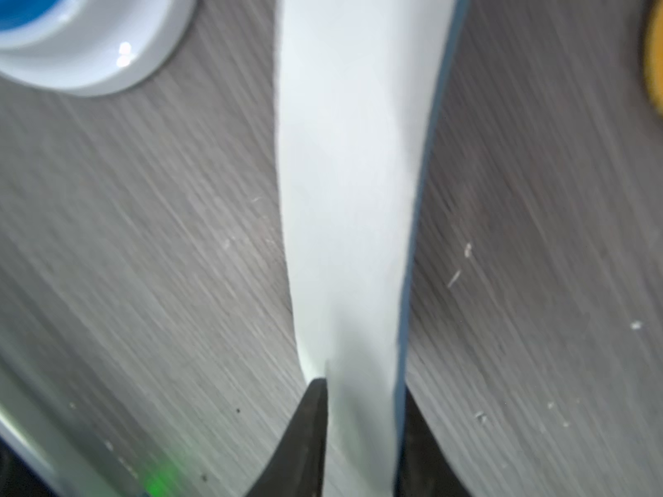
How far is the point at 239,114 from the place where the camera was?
0.09 metres

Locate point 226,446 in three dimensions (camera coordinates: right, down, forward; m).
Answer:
(-0.043, 0.077, 0.122)

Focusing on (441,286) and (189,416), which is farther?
(189,416)

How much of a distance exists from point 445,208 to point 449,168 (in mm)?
12

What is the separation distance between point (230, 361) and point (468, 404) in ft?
0.31

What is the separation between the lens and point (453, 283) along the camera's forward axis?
0.319 feet

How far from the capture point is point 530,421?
10.6 cm

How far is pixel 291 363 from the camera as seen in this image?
0.358 ft

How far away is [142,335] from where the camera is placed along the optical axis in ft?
0.38

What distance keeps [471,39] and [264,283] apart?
99 mm

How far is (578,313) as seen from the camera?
0.10 meters

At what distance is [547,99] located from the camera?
8.1 centimetres

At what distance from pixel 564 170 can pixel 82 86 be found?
0.504ft

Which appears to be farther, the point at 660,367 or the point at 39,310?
the point at 39,310

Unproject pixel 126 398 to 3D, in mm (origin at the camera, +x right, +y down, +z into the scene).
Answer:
(-84, 58, 123)

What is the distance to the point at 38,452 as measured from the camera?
135mm
